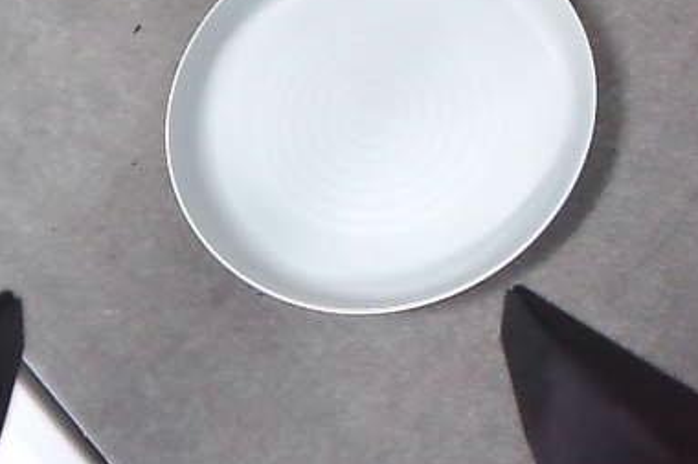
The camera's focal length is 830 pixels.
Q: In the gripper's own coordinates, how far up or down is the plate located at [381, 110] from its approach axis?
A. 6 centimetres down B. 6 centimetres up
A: A
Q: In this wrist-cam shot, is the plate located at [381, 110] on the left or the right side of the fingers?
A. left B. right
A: B
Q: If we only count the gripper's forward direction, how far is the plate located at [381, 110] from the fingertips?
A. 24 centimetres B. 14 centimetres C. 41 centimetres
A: A
